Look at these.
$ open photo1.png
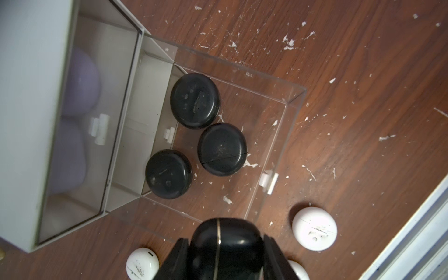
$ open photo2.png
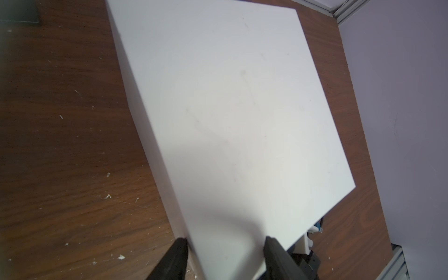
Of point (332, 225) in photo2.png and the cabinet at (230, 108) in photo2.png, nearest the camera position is the cabinet at (230, 108) in photo2.png.
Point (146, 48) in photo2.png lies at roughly 80 mm from the camera.
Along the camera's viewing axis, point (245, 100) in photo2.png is 104 mm out.
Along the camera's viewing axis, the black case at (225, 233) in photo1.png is 86 mm out.
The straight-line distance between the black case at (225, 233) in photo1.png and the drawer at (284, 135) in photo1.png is 153 mm.
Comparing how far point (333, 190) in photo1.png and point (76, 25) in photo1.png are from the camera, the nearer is point (76, 25) in photo1.png.
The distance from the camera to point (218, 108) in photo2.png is 93 mm.
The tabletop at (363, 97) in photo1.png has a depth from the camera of 188 mm.
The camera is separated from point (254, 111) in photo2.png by 106 mm.
